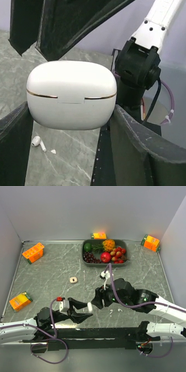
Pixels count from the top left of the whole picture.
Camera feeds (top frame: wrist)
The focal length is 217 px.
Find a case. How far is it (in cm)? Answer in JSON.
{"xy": [72, 95], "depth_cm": 11.9}
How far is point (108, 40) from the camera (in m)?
0.736
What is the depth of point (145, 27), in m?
0.416
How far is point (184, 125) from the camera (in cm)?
48.6
